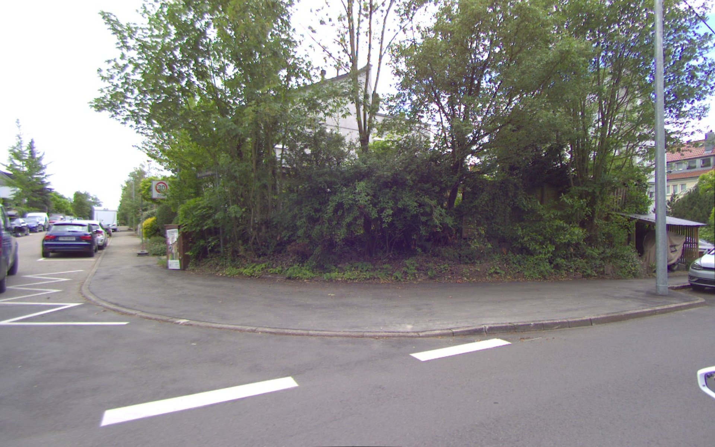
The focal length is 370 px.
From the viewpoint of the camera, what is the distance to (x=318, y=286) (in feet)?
27.2

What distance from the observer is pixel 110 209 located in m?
41.0

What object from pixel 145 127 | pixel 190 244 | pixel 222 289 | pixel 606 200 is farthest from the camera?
pixel 606 200

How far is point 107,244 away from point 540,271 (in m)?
22.8

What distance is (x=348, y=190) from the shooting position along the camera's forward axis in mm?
9129

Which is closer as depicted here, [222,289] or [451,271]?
[222,289]

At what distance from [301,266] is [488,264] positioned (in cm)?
514

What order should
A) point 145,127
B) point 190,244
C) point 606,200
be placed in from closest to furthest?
point 145,127
point 190,244
point 606,200

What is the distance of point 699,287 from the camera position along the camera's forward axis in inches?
404

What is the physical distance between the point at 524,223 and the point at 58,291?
39.7 feet

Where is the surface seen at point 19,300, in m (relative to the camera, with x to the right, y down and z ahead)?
(-6.40, 1.33, 6.89)

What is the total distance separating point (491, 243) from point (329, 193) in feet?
17.4

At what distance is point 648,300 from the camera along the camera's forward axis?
757 centimetres

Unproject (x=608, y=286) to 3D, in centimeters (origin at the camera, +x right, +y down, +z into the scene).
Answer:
(627, 146, 925)

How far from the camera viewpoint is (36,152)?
58589mm

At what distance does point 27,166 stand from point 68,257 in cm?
5447

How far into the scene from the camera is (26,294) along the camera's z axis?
24.4 feet

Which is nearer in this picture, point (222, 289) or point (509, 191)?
point (222, 289)

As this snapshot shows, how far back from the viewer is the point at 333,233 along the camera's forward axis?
376 inches

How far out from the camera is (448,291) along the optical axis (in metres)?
8.04

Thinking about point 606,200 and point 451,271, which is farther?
point 606,200

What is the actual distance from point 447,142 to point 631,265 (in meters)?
7.94

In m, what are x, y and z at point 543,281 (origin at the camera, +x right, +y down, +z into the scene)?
(4.72, 1.37, 9.47)
